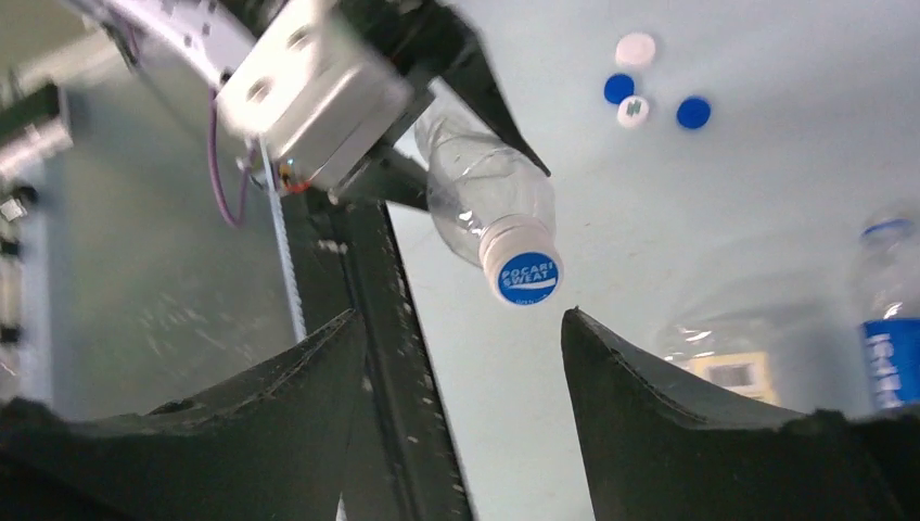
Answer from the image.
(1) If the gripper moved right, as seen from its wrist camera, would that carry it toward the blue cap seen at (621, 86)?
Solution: yes
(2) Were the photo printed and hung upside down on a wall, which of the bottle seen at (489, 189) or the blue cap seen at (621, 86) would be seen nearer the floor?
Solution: the blue cap
